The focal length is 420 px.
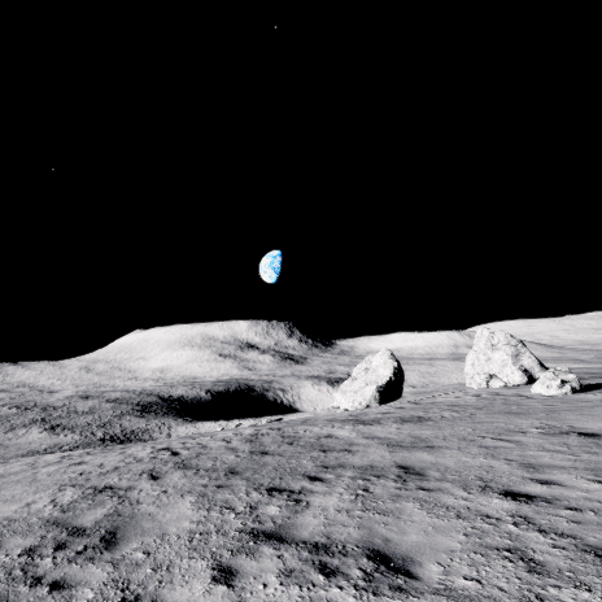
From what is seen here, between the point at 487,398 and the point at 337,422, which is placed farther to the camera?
the point at 487,398

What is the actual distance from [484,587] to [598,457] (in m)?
6.39

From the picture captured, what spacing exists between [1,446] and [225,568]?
77.2m

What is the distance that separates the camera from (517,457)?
9.71 metres

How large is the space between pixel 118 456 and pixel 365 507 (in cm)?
1161

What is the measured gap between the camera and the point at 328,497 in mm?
7571

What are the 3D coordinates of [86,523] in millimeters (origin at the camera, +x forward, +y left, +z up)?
(7059, 3785, -3911)

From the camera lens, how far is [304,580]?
4767 millimetres

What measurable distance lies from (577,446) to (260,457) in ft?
25.5

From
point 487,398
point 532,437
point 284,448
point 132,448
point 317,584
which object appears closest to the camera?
point 317,584

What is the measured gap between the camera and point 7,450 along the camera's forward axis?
58.9 meters

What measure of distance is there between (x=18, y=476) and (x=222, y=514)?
30.9 feet

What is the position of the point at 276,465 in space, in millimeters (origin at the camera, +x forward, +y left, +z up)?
(10676, 677, -4200)

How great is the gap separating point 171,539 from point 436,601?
3838mm

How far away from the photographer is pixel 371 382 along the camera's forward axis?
136ft

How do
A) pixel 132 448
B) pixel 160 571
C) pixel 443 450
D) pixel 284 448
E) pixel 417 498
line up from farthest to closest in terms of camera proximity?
pixel 132 448, pixel 284 448, pixel 443 450, pixel 417 498, pixel 160 571

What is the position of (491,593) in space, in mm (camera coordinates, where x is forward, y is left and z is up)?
(4310, -1809, -2848)

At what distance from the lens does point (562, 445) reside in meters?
10.5

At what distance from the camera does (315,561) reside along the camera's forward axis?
5210 millimetres

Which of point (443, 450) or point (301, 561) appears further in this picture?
point (443, 450)

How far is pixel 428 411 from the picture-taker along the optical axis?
1917 centimetres

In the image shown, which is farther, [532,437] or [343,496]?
[532,437]

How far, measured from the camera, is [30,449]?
196 feet
